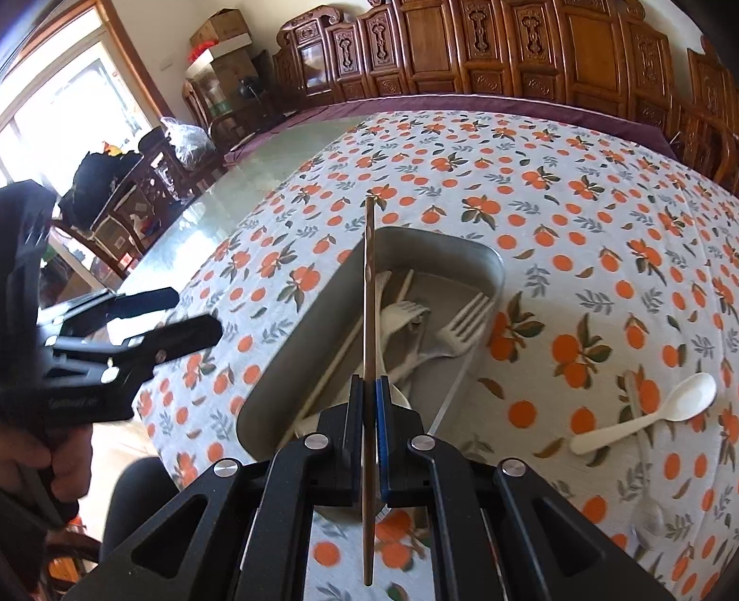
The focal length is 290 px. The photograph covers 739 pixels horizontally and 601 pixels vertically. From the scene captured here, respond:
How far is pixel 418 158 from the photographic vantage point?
1.374 ft

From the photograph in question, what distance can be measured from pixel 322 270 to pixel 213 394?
0.589 feet

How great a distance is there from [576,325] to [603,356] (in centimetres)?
3.6

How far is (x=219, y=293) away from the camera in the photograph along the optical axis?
0.359 metres

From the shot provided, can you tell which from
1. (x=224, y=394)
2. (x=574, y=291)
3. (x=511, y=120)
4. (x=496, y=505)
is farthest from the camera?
(x=511, y=120)

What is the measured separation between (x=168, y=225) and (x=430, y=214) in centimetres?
115.6

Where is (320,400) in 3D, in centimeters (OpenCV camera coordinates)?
(-4.0, 8.1, 22.4)

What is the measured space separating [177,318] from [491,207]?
44.9 cm

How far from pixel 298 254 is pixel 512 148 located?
36.5cm

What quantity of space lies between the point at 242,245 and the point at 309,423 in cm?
32.1

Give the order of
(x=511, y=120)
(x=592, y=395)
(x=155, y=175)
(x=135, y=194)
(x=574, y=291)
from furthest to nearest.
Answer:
(x=135, y=194) > (x=155, y=175) > (x=511, y=120) > (x=574, y=291) > (x=592, y=395)

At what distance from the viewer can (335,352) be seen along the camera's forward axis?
244mm

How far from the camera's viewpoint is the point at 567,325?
19.7cm

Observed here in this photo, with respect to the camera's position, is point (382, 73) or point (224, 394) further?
point (382, 73)

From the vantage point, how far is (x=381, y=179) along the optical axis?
406 mm

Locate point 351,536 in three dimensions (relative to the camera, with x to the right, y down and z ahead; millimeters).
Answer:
(-12, 162, 151)

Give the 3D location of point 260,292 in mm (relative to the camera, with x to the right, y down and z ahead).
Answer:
(-129, -10, 330)

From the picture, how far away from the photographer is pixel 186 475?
0.684ft

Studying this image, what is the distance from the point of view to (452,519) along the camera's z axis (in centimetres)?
4.7

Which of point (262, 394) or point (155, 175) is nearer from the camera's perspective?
point (262, 394)

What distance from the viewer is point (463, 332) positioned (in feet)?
0.734

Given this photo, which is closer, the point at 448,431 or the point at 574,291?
the point at 448,431

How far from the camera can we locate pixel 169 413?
261 millimetres
